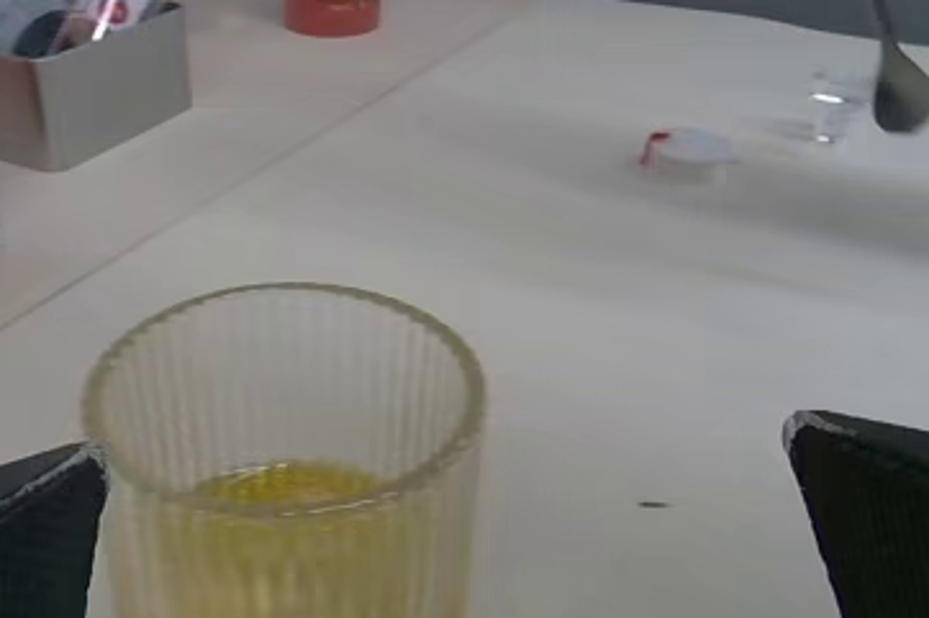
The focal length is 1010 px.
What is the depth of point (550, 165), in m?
0.473
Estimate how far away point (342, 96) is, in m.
0.551
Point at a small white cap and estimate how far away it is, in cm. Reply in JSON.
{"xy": [678, 152], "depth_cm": 46.4}
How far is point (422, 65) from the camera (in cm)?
59.7
